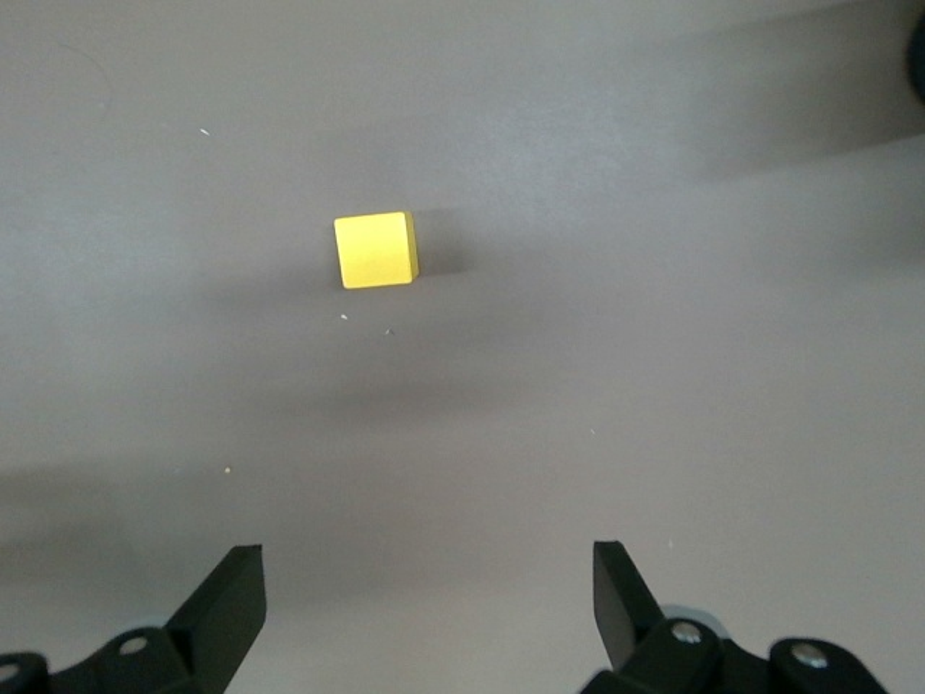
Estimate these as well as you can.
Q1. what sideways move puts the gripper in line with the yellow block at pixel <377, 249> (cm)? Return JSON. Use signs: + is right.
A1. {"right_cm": -5}

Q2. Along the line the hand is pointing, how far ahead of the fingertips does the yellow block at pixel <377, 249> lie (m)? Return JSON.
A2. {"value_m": 0.24}

